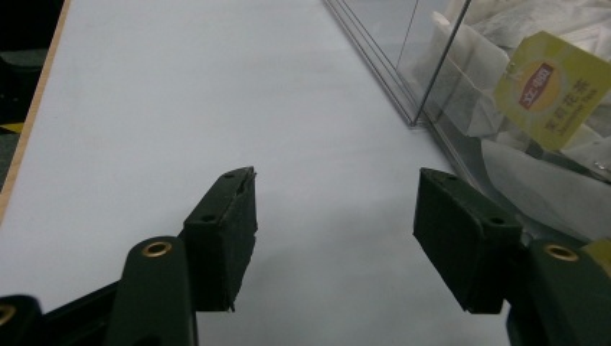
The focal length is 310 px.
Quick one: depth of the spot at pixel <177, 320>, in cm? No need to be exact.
5
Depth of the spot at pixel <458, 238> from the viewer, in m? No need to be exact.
0.09
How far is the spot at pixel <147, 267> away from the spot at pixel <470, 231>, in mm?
79
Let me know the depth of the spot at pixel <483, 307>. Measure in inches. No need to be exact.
3
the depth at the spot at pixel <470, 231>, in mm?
84
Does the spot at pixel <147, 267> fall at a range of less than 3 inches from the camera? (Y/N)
Y
